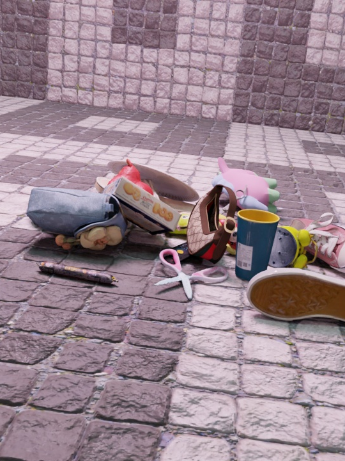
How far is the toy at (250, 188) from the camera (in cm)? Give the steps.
Opposite edges: (211, 182), (277, 208)
Actual span across the view ≈ 18.5 cm
Apparent span = √((277 - 211)² + (208 - 182)²) = 71 px
Focal length ≈ 590 px
Distance from the camera = focal length · actual span / apparent span = 590 · 18.5 / 71 = 153.7 cm
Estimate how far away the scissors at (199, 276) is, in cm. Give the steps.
Opposite edges: (159, 252), (227, 278)
Actual span across the view ≈ 13.2 cm
Apparent span = √((227 - 159)² + (278 - 252)²) = 73 px
Distance from the camera = focal length · actual span / apparent span = 590 · 13.2 / 73 = 106.7 cm
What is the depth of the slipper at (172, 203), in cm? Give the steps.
Opposite edges: (95, 181), (193, 206)
Actual span across the view ≈ 24.2 cm
Apparent span = √((193 - 95)² + (206 - 181)²) = 101 px
Distance from the camera = focal length · actual span / apparent span = 590 · 24.2 / 101 = 141.4 cm
